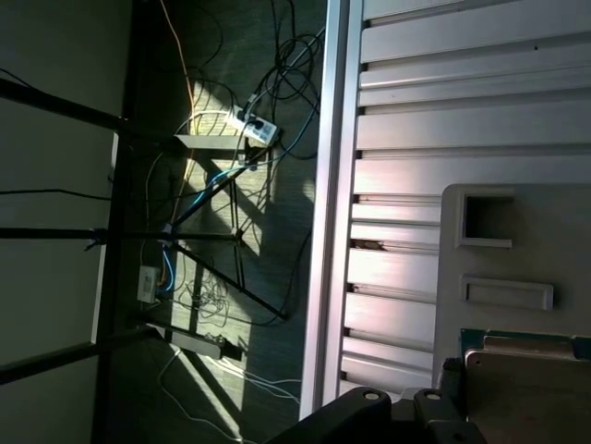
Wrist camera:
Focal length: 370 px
depth of the cpu at (524, 392) (centimetres) = 11.4
depth of the spot at (512, 372) (centimetres) = 11.5
depth of the spot at (253, 316) (centimetres) = 112.1
